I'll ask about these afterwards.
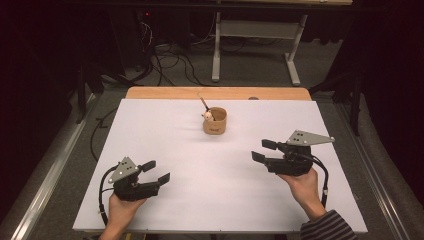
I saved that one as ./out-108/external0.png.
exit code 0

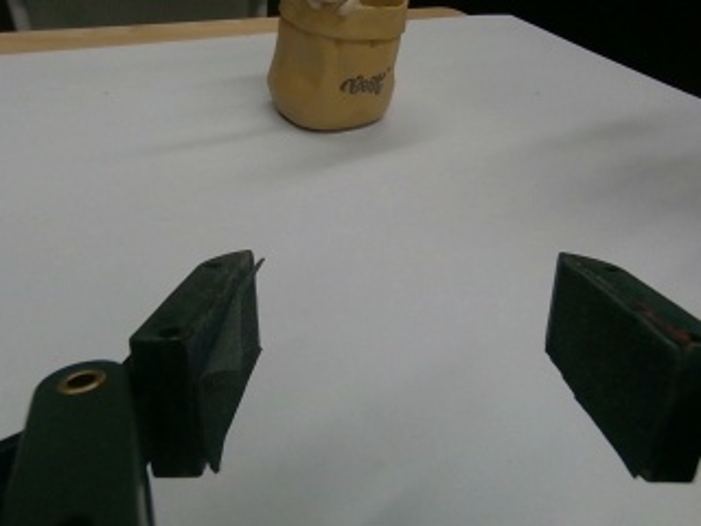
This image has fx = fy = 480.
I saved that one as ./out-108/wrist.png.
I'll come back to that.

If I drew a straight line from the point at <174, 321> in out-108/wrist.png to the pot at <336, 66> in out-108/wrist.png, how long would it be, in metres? Just about 0.248 metres.
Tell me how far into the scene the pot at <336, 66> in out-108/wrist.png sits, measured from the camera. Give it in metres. That's 0.285 metres.
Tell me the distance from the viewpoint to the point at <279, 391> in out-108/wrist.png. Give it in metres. Around 0.172 metres.
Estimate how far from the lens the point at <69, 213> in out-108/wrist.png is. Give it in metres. Maybe 0.223 metres.
